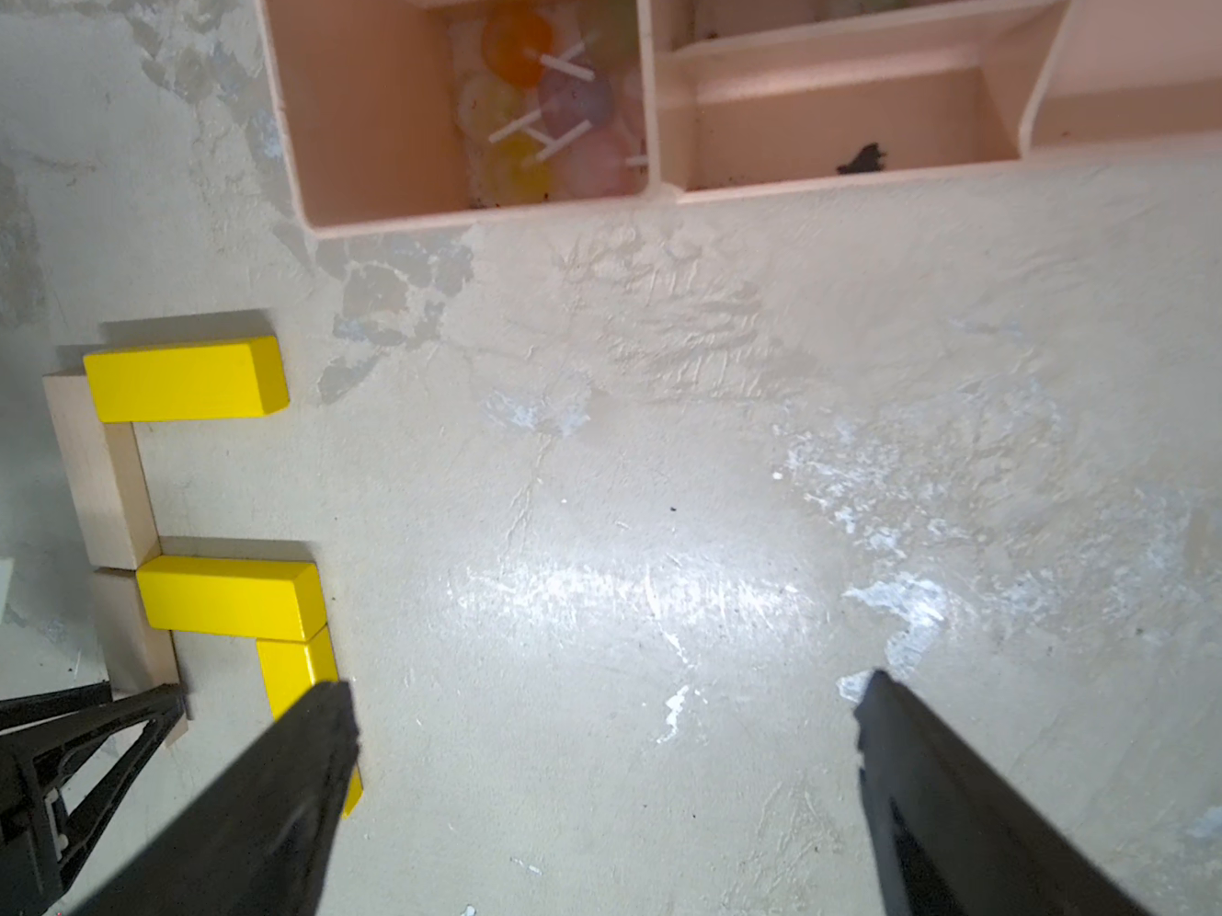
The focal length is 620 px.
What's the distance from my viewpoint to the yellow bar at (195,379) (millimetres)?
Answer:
263 mm
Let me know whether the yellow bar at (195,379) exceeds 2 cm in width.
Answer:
Yes
